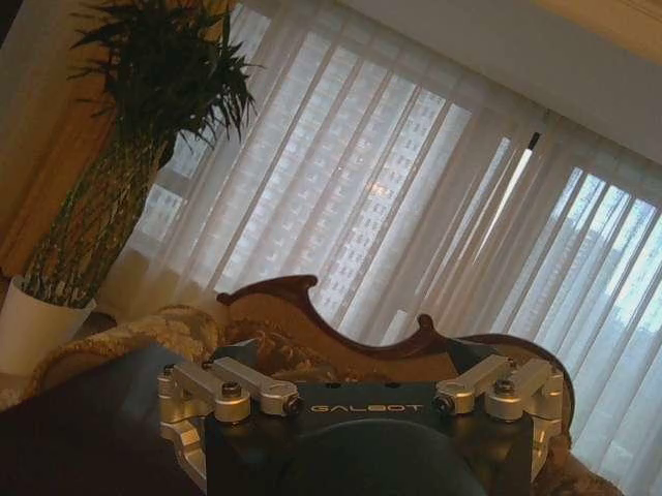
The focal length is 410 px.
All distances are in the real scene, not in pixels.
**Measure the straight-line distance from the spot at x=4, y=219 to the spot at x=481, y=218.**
2.670 metres

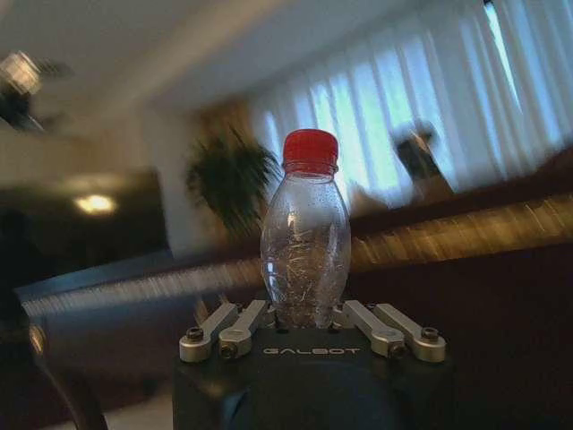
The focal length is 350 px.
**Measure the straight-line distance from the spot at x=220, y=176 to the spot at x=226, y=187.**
0.087 metres

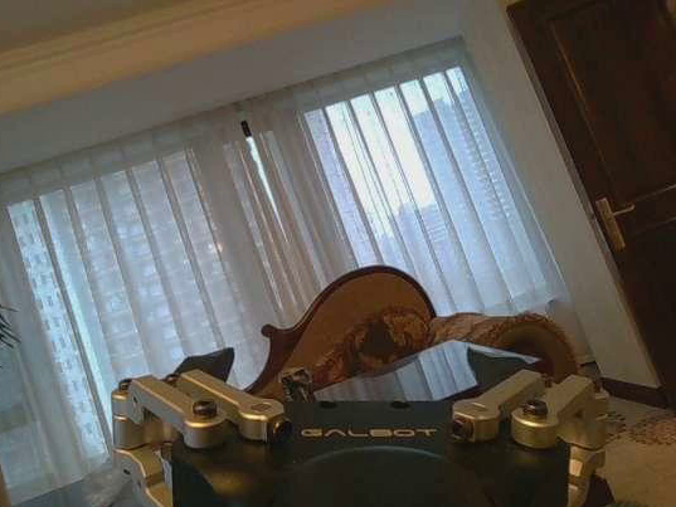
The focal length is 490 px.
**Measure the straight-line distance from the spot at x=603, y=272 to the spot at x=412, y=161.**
1.312 metres

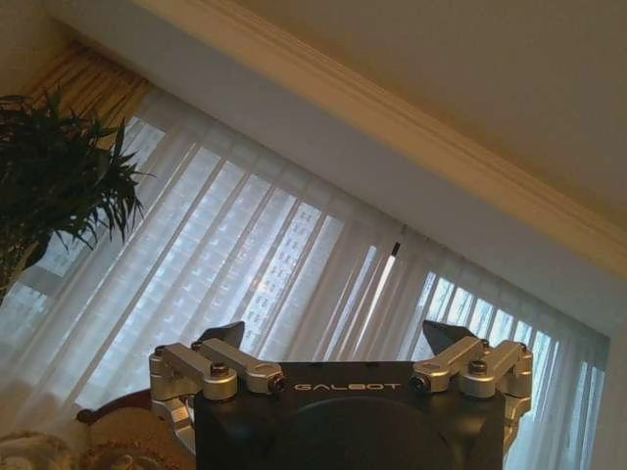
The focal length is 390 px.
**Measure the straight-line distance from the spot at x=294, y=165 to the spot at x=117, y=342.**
1.511 metres

